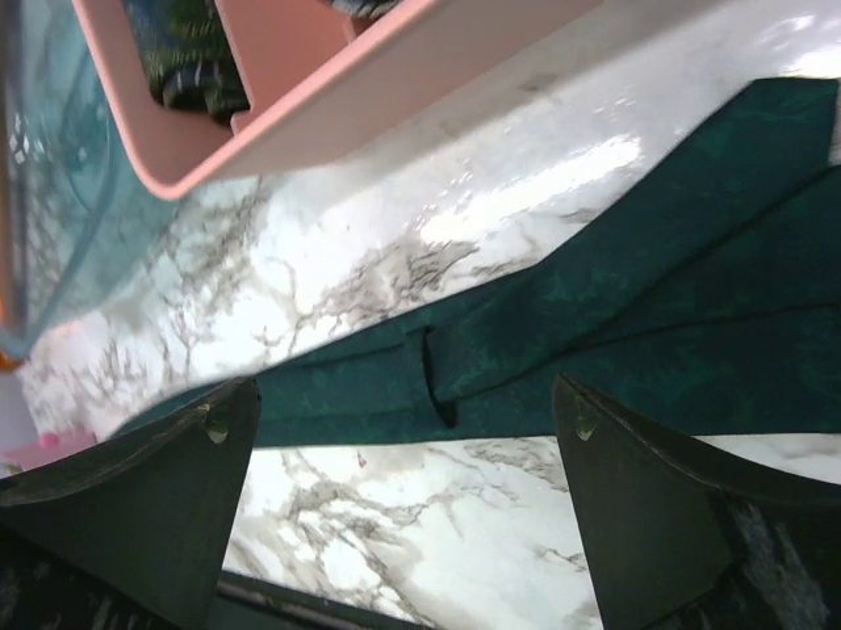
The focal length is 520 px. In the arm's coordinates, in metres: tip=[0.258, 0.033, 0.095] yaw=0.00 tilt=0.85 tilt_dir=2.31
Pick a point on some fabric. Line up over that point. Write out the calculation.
Fabric: pixel (690, 302)
Spot straight below the gripper: (522, 325)
Offset right in the picture ~ 0.058 m
Offset up in the picture ~ 0.017 m
Picture right, in the arm's axes = (cos(yaw), sin(yaw)) = (cos(0.00), sin(0.00)) = (1.000, 0.000)
Picture up, in the arm's axes = (-sin(yaw), cos(yaw)) = (0.000, 1.000)
Move = offset right * picture right + offset up * picture up = 0.058 * (1.000, 0.000) + 0.017 * (0.000, 1.000) = (0.058, 0.017) m
Goal = tip + move = (0.258, 0.033) + (0.058, 0.017) = (0.316, 0.050) m
Length of the move = sqrt(0.058**2 + 0.017**2) = 0.060 m
Lined up to begin with (within 0.02 m)? 0.060 >= 0.02, so no
